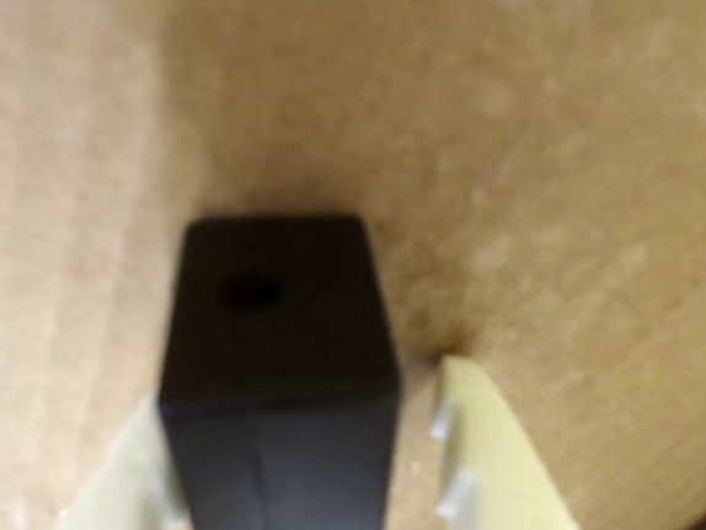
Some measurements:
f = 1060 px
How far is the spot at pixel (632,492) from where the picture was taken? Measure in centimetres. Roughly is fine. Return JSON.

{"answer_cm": 12}

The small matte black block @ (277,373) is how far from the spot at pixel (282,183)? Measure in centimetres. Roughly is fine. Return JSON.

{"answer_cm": 2}

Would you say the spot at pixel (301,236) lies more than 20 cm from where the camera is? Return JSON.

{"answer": false}

